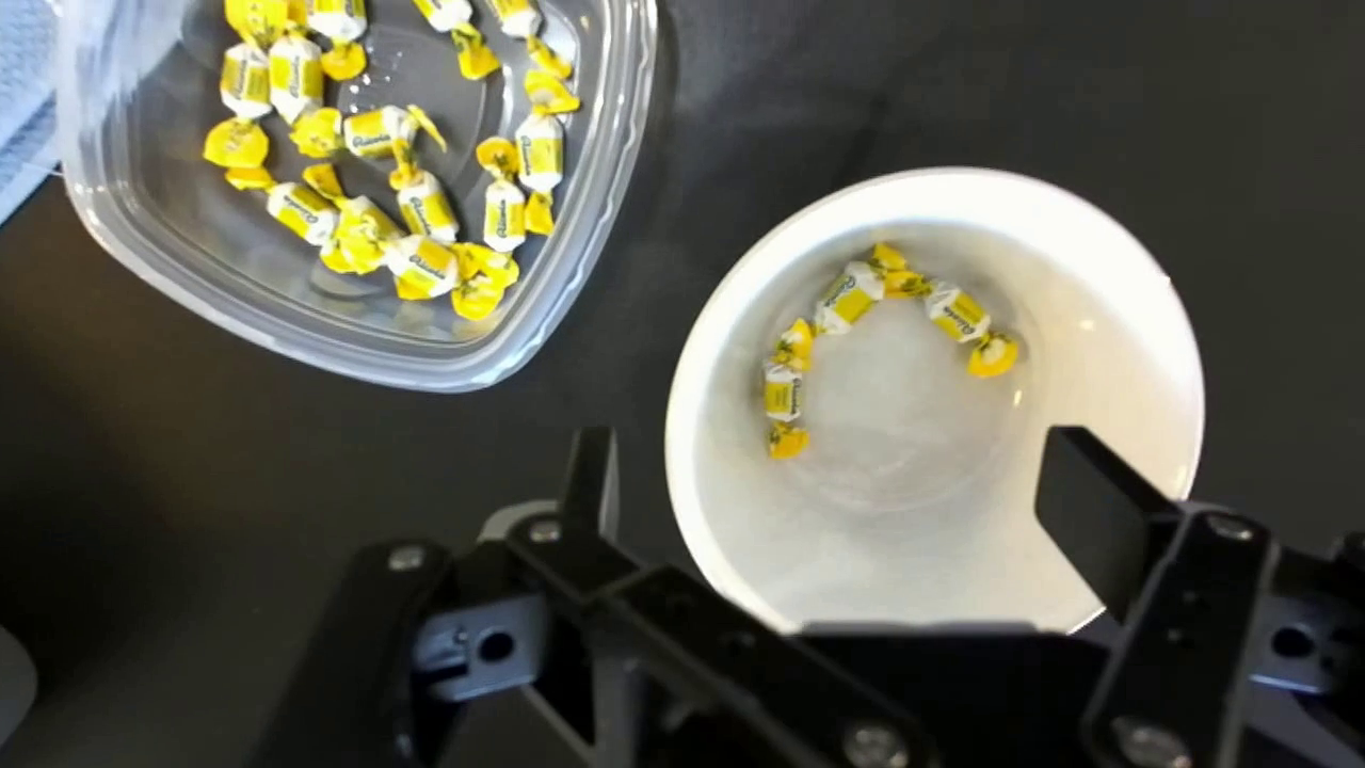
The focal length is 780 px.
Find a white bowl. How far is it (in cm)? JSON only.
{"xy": [879, 529], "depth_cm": 30.2}
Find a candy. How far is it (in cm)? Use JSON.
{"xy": [343, 67], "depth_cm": 28.4}
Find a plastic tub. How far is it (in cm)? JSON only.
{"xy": [192, 233], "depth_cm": 27.4}
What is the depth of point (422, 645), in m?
0.10
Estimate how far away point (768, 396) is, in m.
0.29
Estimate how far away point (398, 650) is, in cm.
9.0
